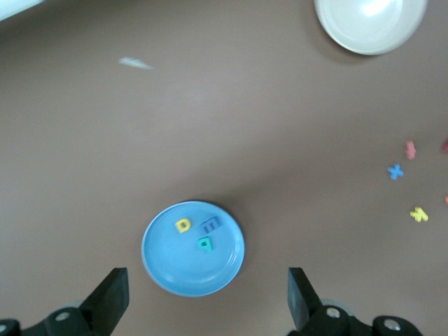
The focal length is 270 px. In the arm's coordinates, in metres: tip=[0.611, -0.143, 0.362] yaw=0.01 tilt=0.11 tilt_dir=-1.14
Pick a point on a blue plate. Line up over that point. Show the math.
Blue plate: pixel (193, 241)
Where the gripper would land: (212, 168)
Error right in the image ≈ -0.041 m
Error up in the image ≈ -0.147 m
Image right, in the arm's axes = (cos(yaw), sin(yaw)) = (cos(0.01), sin(0.01)) = (1.000, 0.010)
Image up, in the arm's axes = (-sin(yaw), cos(yaw)) = (-0.010, 1.000)
Move = error right · image right + error up · image up = -0.041 · (1.000, 0.010) + (-0.147) · (-0.010, 1.000) = (-0.040, -0.147) m
Goal = tip + move = (0.611, -0.143) + (-0.040, -0.147) = (0.571, -0.290) m
Length of the move = √((-0.040)² + (-0.147)²) = 0.152 m
Lined up already (within 0.02 m)? 0.152 ≥ 0.02, so no
